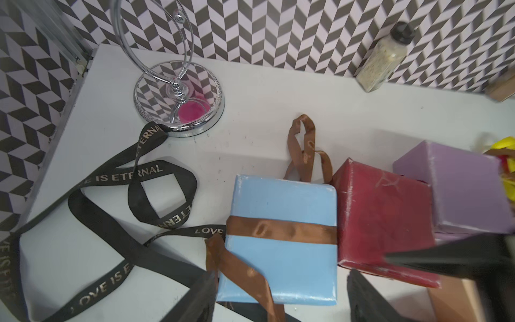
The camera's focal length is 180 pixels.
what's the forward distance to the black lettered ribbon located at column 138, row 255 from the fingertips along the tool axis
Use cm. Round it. 11cm or so.
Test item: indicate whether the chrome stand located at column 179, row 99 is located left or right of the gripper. Should be left.
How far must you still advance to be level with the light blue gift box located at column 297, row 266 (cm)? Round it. Close to 8cm.
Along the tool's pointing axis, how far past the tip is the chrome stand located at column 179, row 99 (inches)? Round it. I'd say 11in.
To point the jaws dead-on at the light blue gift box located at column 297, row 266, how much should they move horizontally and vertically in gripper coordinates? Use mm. Shift 35mm right and 104mm down.
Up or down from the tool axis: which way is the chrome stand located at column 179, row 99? The gripper should go up.
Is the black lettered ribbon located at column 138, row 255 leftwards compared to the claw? Yes
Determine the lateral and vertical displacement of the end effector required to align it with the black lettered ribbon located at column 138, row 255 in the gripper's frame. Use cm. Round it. You'd move 18cm left and 12cm down.
